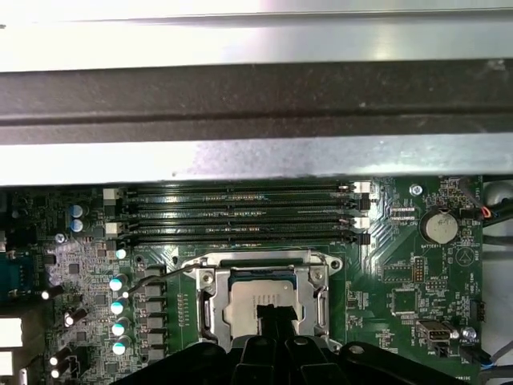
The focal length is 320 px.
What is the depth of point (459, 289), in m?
0.20
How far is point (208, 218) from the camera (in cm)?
20.1
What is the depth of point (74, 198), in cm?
20.2
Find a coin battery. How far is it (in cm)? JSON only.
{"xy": [440, 227], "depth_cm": 19.6}
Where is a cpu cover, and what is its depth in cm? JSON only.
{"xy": [264, 265], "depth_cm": 20.2}
